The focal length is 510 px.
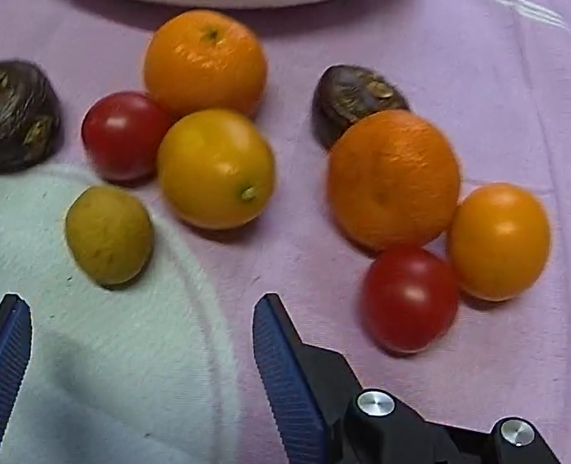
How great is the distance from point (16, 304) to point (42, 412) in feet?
0.139

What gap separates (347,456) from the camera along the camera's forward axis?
78mm

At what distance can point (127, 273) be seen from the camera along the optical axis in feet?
0.466

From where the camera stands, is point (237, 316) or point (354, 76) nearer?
point (237, 316)

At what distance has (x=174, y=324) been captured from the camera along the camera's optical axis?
0.146 meters

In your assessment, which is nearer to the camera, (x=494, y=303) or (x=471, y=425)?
(x=471, y=425)

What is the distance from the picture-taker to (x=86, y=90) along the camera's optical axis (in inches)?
7.43

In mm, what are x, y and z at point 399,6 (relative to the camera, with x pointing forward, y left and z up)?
(255, -69, 119)

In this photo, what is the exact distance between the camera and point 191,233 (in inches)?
6.40

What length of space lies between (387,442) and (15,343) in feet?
0.257

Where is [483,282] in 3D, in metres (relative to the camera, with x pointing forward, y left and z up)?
(0.151, -0.063, -0.017)

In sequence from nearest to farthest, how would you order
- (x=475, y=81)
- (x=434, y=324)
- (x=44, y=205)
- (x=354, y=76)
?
(x=434, y=324), (x=44, y=205), (x=354, y=76), (x=475, y=81)

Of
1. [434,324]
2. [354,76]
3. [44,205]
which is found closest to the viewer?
[434,324]

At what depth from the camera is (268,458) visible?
13.0 centimetres

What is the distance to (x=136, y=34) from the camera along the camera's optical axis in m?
0.211

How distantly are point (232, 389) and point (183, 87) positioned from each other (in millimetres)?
99

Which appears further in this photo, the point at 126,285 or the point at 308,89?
the point at 308,89

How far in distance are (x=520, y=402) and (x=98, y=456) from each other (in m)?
0.130

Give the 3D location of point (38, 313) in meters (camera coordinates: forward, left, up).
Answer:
(0.140, 0.073, -0.026)

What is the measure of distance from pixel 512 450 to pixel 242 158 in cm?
10.4

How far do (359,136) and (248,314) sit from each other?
63mm

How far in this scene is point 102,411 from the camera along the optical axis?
0.129 m

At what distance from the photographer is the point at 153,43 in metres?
0.169
